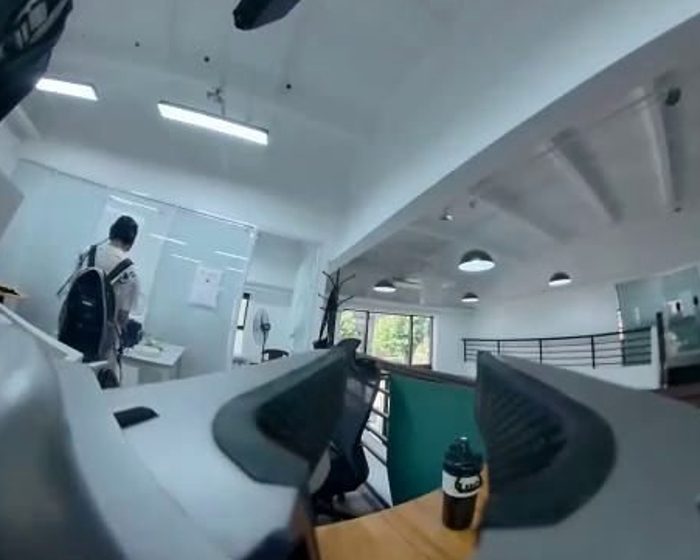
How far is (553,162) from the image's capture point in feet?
7.21

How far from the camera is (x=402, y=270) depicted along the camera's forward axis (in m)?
6.67

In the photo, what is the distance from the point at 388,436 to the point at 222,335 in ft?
8.72

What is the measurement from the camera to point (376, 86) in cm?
207.1

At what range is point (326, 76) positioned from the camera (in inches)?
81.11

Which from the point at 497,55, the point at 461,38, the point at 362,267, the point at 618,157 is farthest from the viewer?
the point at 362,267

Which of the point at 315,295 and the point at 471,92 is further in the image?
the point at 315,295

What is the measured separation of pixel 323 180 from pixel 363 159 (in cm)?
103.2

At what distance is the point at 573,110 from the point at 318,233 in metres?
3.38

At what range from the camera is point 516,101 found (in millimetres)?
759

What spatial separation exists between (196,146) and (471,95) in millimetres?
3814

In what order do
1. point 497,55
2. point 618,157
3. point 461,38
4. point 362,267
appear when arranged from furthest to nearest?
point 362,267
point 618,157
point 461,38
point 497,55

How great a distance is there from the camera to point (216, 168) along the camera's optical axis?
341.2cm

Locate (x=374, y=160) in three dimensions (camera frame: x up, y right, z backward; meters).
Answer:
(1.412, 0.254, -2.567)

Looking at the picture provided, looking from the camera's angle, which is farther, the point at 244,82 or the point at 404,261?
the point at 404,261

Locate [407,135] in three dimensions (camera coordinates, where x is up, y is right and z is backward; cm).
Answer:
(131.3, 48.1, -185.0)

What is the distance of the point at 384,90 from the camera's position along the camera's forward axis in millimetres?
2110

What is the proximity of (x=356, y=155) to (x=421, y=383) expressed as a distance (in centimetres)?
318.7

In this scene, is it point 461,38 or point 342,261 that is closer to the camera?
point 461,38

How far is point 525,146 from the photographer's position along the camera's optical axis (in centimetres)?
84.9

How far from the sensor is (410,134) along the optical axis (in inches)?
70.91

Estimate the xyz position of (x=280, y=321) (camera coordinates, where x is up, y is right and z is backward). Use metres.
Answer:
(-1.020, -1.692, -5.852)

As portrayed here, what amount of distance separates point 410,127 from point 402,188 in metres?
0.65
